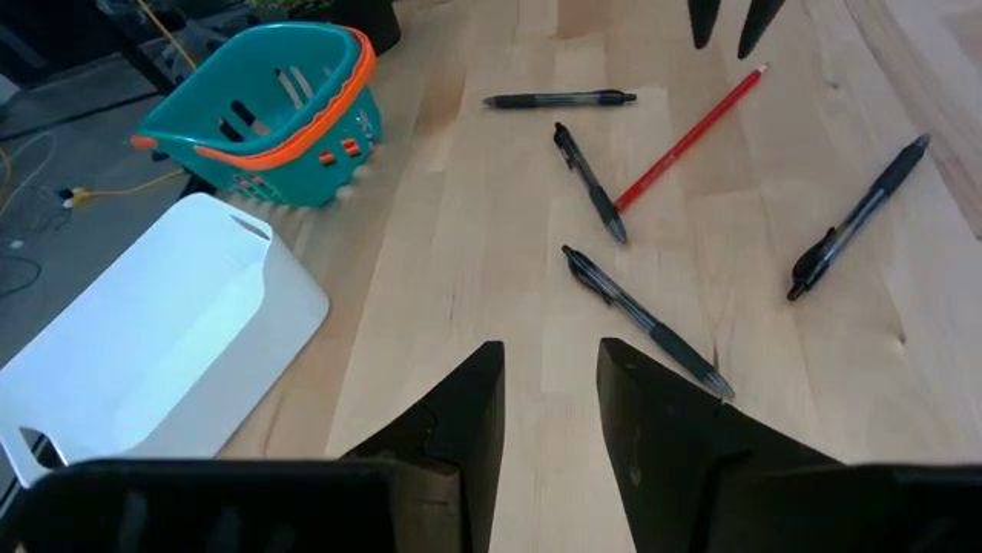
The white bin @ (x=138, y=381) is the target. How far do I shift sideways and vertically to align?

Left by 12.1 inches / down by 6.3 inches

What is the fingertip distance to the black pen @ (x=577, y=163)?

11.7 inches

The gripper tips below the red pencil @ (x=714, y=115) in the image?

Yes

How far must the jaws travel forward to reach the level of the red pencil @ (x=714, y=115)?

11.4 inches

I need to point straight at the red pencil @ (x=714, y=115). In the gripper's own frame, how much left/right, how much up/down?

Right by 5.9 inches / up by 1.8 inches

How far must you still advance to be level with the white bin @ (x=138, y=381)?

10.1 inches

